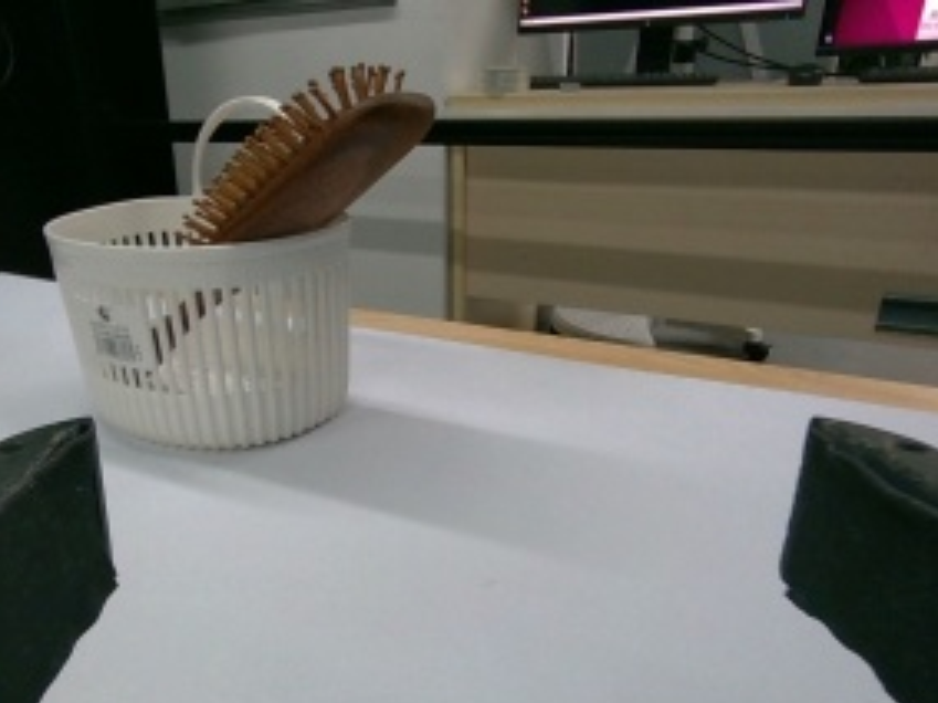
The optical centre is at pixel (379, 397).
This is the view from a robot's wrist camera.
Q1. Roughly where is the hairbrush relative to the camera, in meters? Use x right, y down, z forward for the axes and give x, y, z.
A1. (-0.025, -0.095, 0.284)

